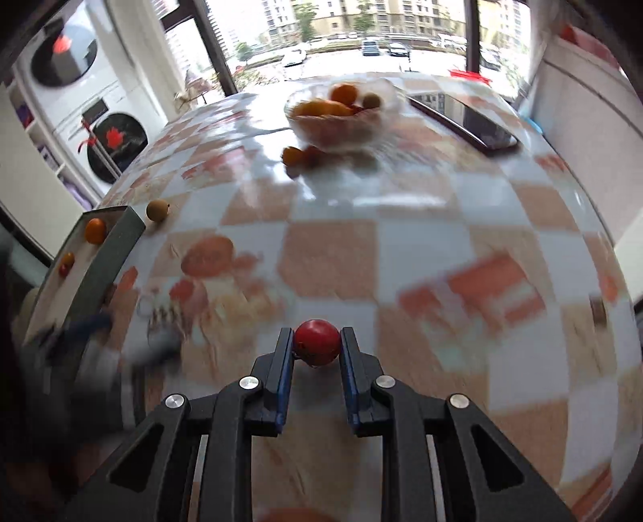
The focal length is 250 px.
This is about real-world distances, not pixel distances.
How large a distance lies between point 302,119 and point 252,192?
0.08 metres

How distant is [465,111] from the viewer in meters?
0.22

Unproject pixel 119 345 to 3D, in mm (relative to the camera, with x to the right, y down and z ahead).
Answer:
(-169, 61, 157)

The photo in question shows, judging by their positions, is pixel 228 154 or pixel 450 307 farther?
pixel 228 154

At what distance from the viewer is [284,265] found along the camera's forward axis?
163 mm

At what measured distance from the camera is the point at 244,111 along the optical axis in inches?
14.28

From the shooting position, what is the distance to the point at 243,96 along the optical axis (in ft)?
1.41

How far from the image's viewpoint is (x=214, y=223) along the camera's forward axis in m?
0.20

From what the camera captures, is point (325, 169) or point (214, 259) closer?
point (214, 259)

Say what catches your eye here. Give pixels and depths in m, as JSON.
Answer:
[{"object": "tray", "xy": [114, 257], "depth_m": 0.195}, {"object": "checkered tabletop", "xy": [422, 249], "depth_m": 0.147}, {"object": "small red fruit", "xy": [317, 341], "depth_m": 0.103}]

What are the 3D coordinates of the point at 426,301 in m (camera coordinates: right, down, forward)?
(0.063, 0.015, 0.130)

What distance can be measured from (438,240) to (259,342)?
13.0cm

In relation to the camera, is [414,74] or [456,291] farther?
[414,74]

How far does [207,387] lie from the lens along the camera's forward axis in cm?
12.8

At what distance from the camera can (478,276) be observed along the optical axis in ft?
0.42

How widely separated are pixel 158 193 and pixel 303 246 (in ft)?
0.80

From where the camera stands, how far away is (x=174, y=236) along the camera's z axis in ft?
0.69

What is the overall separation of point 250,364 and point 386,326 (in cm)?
7.9
